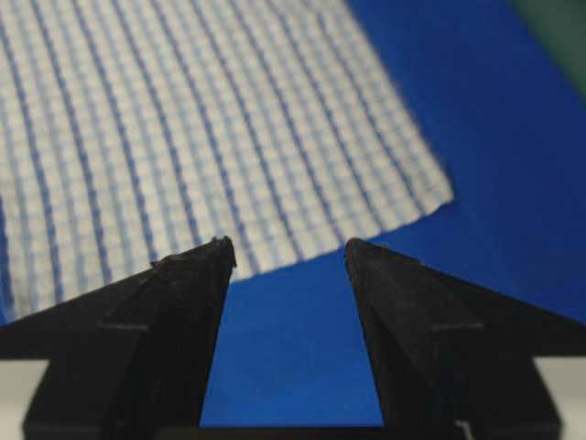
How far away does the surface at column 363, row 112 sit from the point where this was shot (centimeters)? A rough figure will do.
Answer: The depth is 41 cm.
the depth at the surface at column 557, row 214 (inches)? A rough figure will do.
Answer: 15 in from the camera.
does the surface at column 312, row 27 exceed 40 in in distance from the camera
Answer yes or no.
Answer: No
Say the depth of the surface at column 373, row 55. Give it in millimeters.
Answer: Its depth is about 431 mm.
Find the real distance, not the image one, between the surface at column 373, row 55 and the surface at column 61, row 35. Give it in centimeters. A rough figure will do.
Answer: They're about 22 cm apart.
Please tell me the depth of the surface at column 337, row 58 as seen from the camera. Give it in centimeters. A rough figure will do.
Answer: 43 cm from the camera.
